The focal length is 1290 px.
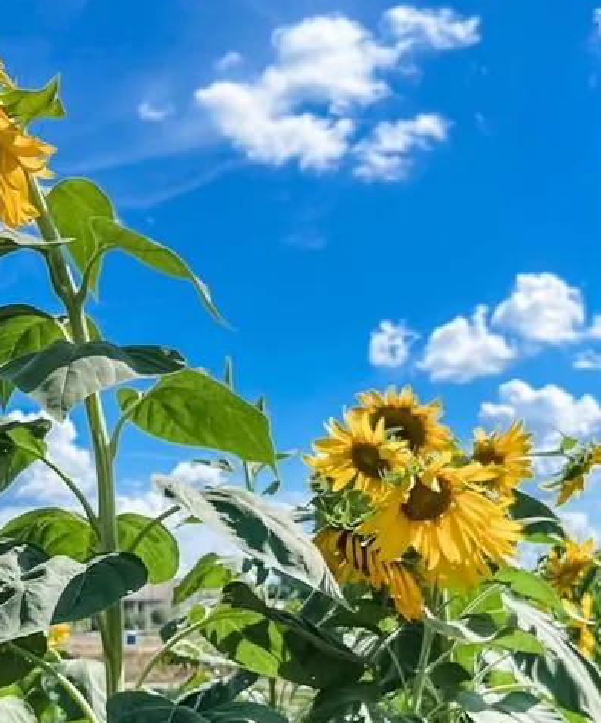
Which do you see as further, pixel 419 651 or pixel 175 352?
pixel 419 651

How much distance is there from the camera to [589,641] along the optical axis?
9.49 feet

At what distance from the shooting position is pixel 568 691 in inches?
76.0

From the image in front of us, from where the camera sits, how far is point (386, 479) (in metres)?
1.91

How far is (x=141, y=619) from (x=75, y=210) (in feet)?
2.37

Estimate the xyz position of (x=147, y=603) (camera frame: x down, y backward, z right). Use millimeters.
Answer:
(464, -2435, -294)

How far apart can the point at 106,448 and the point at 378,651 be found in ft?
1.88

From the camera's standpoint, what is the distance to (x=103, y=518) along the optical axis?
5.17ft

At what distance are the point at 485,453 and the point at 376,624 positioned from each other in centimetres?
53

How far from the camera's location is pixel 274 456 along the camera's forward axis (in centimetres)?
156

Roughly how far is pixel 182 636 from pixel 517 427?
102 cm

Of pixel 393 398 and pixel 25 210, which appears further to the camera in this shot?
pixel 393 398

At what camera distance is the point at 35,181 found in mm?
1578

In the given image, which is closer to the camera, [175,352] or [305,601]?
[175,352]

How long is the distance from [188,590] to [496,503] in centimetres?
50

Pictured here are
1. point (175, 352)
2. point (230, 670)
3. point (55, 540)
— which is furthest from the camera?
point (230, 670)

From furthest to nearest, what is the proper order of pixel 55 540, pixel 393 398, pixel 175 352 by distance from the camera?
pixel 393 398, pixel 55 540, pixel 175 352

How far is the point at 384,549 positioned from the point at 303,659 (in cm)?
20

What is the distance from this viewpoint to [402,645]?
191 centimetres

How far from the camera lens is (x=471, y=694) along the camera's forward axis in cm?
183

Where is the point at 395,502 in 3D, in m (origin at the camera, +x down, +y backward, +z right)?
(0.20, -1.83, 0.14)

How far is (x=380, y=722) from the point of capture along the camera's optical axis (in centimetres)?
176

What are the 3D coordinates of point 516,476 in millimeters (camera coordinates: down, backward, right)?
(192, -2143, 358)
